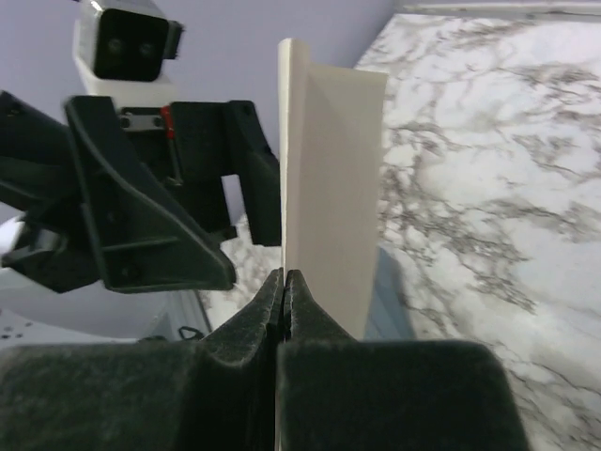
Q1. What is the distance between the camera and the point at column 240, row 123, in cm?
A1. 24.1 cm

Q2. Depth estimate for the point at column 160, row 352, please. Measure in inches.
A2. 1.3 in

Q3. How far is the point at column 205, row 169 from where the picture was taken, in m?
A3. 0.238 m

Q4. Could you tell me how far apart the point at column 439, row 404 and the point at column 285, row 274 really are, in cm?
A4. 10.8 cm

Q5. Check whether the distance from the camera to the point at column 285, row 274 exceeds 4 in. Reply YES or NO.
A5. YES

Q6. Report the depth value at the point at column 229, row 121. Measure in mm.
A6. 247 mm

